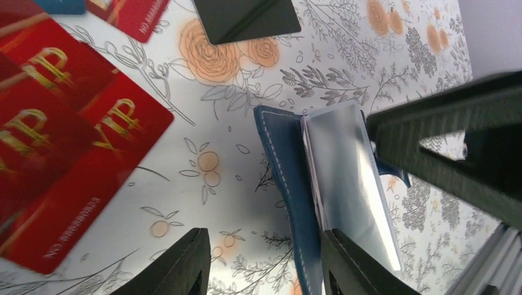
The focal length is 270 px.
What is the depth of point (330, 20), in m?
0.23
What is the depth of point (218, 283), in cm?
14.4
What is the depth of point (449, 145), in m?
0.36
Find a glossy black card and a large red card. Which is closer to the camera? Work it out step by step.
Glossy black card: at (236, 19), depth ≈ 17.1 cm
Large red card: at (53, 58), depth ≈ 11.1 cm
Compare the depths: 11.1 < 17.1
Closer: large red card
